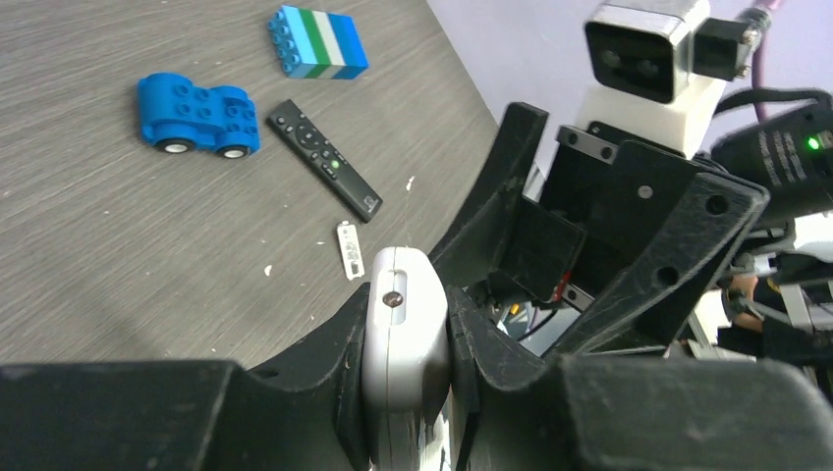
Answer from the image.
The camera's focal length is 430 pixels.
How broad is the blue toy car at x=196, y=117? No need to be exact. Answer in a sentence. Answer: The blue toy car at x=196, y=117 is approximately 2 in in width.
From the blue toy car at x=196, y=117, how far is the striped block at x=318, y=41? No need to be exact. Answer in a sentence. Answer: The actual distance between the blue toy car at x=196, y=117 and the striped block at x=318, y=41 is close to 7 in.
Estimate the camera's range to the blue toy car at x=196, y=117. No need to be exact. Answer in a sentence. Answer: The depth at the blue toy car at x=196, y=117 is 13 in.
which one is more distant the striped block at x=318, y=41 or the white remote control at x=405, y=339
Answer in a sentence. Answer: Between the striped block at x=318, y=41 and the white remote control at x=405, y=339, the more distant from the lens is the striped block.
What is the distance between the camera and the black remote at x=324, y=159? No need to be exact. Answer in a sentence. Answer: The camera is separated from the black remote at x=324, y=159 by 18 in.
